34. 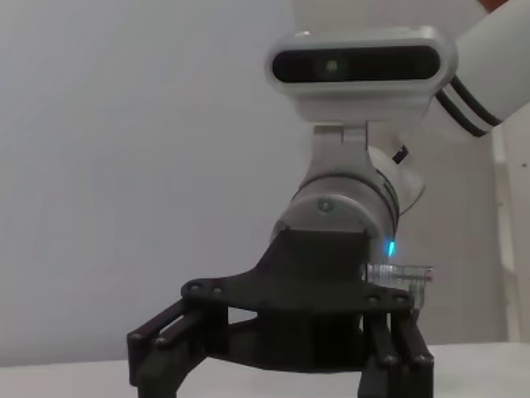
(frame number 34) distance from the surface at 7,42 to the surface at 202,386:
0.39 m
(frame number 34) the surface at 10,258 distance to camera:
0.86 m
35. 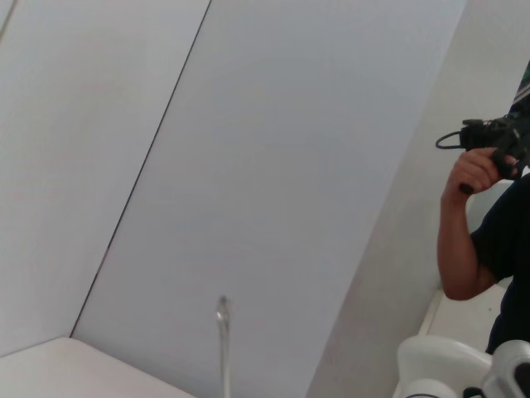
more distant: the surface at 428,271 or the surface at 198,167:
the surface at 428,271
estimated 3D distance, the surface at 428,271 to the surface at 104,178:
1.21 m
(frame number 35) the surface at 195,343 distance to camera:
0.79 m
